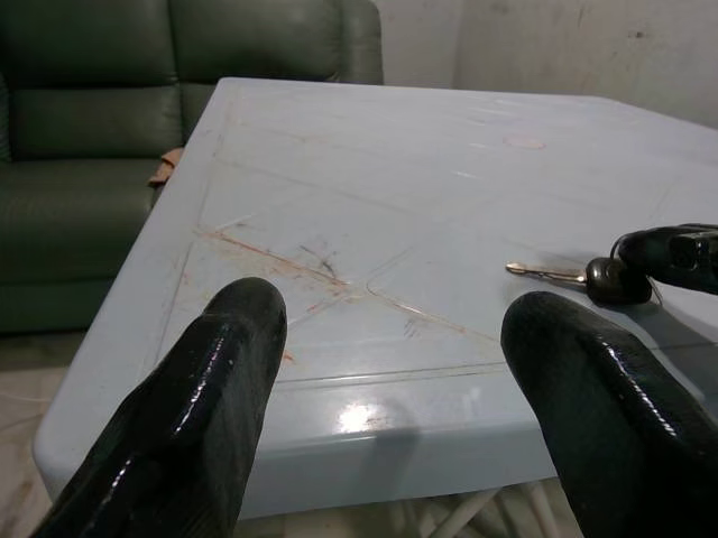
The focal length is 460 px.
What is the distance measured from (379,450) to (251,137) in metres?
0.44

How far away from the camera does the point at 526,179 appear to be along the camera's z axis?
439 millimetres

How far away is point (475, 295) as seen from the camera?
0.838ft

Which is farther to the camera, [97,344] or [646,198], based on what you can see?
[646,198]

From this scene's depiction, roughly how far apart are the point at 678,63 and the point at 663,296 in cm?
89.6

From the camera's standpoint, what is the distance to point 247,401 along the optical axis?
7.8cm

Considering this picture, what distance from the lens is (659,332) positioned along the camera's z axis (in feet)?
0.77

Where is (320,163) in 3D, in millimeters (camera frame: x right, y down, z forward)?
(-42, -101, 451)

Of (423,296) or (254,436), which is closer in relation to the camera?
(254,436)

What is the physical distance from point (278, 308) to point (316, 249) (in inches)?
7.66

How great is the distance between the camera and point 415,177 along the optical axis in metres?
0.43

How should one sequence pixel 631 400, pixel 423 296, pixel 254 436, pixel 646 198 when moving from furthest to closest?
pixel 646 198
pixel 423 296
pixel 254 436
pixel 631 400

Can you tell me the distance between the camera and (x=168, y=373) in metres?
0.07

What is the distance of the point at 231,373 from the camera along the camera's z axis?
6.9cm

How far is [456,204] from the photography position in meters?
0.37

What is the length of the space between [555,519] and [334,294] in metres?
0.70

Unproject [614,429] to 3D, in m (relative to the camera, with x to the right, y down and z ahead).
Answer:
(0.036, 0.024, 0.067)

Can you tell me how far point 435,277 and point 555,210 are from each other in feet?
0.53

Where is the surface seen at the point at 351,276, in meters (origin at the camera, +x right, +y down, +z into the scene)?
(-0.007, 0.006, 0.267)

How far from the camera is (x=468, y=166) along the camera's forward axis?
470 mm

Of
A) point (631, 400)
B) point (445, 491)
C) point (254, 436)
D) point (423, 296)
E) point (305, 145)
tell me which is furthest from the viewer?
point (305, 145)

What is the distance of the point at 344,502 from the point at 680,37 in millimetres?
1106

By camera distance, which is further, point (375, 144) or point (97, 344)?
point (375, 144)
